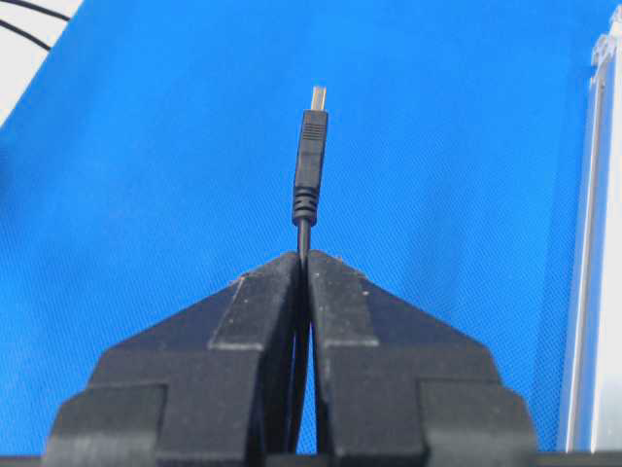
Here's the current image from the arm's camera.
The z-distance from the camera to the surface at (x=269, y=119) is 27 centimeters.
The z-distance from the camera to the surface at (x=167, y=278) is 24 centimeters.
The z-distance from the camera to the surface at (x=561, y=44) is 29 centimeters.
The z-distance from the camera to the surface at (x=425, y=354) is 8 centimeters.
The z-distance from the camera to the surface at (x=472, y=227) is 25 centimeters.
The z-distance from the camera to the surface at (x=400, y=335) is 9 centimeters.
